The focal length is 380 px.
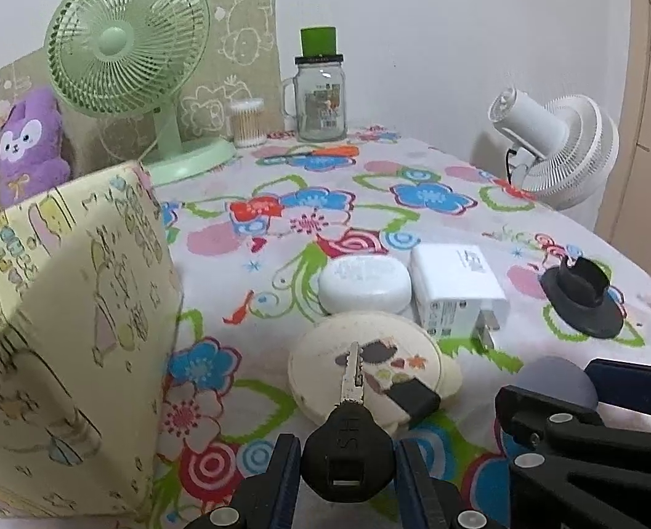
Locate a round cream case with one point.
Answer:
[371, 374]

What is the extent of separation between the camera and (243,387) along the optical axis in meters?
0.173

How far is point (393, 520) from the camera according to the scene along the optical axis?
0.112 meters

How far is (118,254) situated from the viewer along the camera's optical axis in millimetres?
140

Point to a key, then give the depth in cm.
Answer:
[347, 454], 10.0 cm

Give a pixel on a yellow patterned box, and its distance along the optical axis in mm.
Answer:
(20, 350), 70 mm

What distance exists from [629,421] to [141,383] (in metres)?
0.230

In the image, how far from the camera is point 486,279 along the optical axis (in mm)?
193

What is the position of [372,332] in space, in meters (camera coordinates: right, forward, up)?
(0.024, 0.187, -0.034)

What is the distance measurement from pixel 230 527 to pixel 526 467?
0.064 m

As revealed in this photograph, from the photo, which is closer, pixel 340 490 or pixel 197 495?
pixel 340 490

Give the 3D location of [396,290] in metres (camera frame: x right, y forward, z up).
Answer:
(0.038, 0.202, -0.014)

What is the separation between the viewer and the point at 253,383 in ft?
0.573

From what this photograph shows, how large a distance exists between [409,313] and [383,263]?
1.30 inches

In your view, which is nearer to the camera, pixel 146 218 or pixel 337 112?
pixel 146 218

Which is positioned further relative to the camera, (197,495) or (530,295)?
(530,295)

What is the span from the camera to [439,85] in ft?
2.397

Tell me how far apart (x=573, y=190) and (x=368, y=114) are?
429 millimetres

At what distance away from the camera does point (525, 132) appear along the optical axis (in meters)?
0.657

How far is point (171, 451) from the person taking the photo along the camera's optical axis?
14.3 cm
